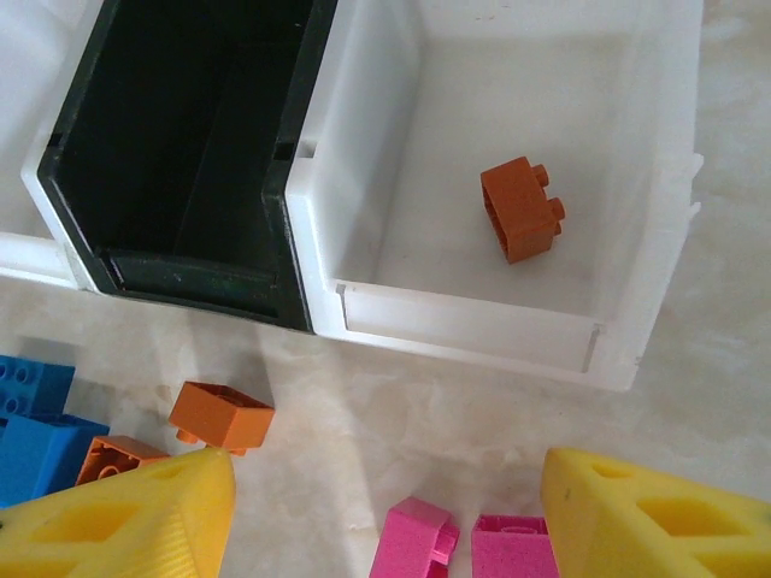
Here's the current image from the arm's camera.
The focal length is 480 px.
[request] Which side of the pink lego at (418, 538) needs a block so the blue brick at (33, 385) can't slide sideways into it, right or left, from the camera's view?
[reply] Left.
[request] Turning the picture 90 degrees anticlockwise into portrait, which half would hold the black bin at (166, 163), the bottom or top?
[reply] Bottom.
[request] Say someone nudges the black bin at (166, 163) straight toward the middle of the picture. Would it slide right or left?
[reply] Right.
[request] If a divider is placed between the blue brick at (33, 385) and the orange brick at (221, 416), on which side of it in the image does the orange brick at (221, 416) end up, left or right?
[reply] Right.
[request] If a pointer landed on the pink lego at (418, 538) when it was meant for the orange brick at (221, 416), which direction would correct it, right or left?
[reply] Left.
[request] Moving straight from the camera at a steady speed, which of the pink lego at (418, 538) or the blue brick at (33, 385) would be reached later?
[reply] The blue brick.
